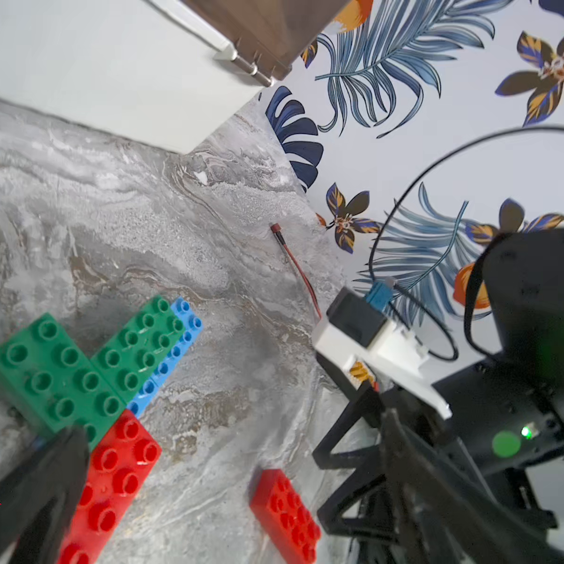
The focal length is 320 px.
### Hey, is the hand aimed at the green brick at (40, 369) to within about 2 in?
No.

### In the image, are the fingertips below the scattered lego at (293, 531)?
No.

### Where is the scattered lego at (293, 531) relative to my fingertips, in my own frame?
Right: 1.8 in, down: 7.8 in and forward: 2.8 in.

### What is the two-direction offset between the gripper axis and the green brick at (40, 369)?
Left: 3.6 in and down: 0.8 in.

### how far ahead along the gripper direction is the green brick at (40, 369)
Approx. 2.0 in.

